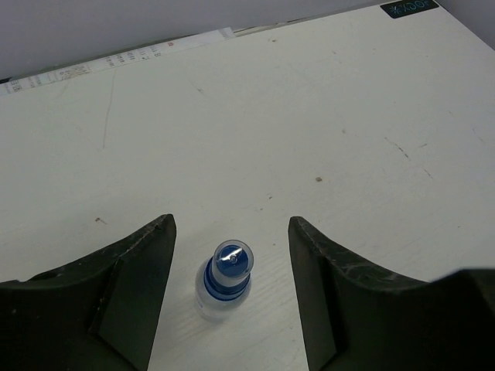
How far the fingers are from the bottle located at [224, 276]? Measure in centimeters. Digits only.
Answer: 2.9
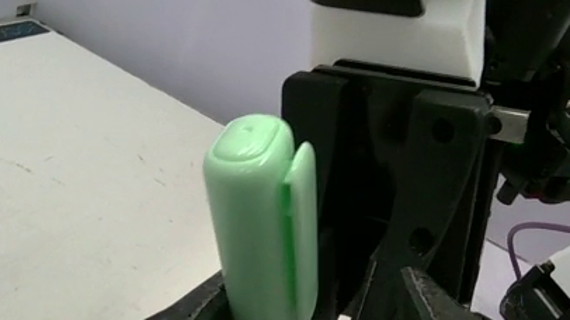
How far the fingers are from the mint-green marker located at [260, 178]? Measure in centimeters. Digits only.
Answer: 5.9
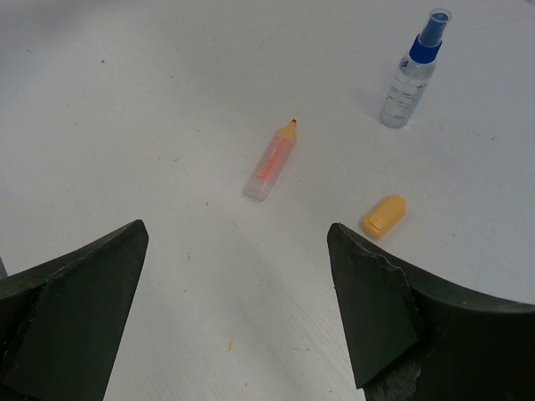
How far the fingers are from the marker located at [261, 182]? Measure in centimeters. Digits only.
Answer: 20.8
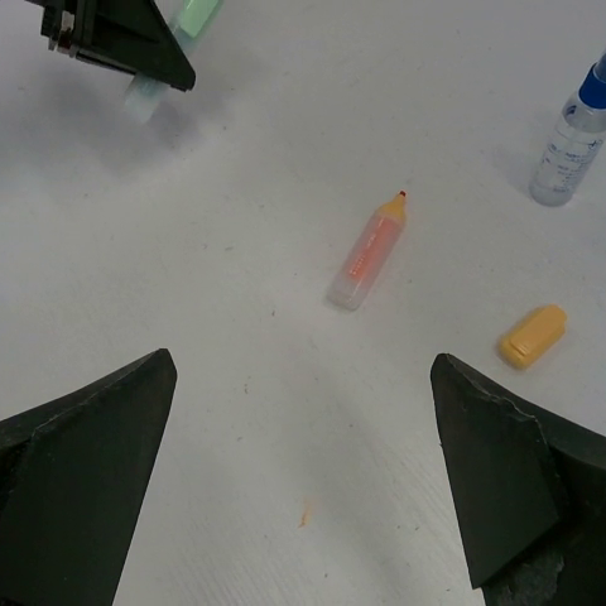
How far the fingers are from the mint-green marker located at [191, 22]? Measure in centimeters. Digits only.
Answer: 32.3
